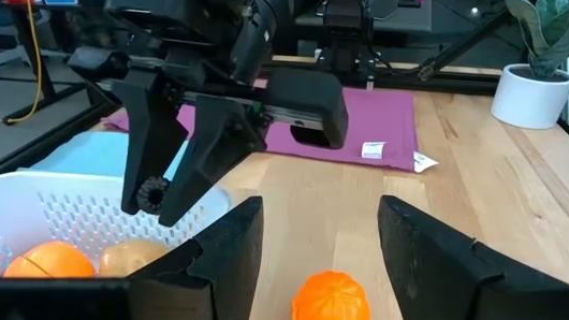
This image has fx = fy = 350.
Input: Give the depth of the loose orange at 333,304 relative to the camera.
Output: 23.0cm
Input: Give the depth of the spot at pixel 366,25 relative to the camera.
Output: 62.5cm
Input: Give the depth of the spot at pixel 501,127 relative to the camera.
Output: 53.0cm
